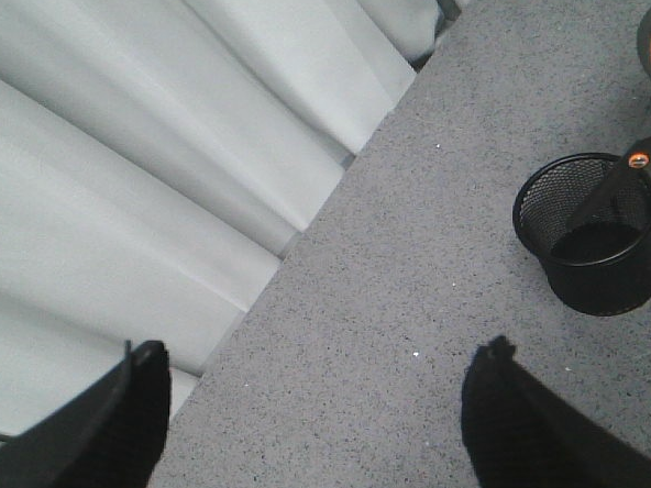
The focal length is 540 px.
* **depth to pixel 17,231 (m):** 0.431
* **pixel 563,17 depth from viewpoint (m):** 0.586
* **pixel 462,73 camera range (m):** 0.622
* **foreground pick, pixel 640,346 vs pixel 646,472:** pixel 646,472
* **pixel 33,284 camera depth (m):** 0.461
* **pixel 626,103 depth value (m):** 0.501
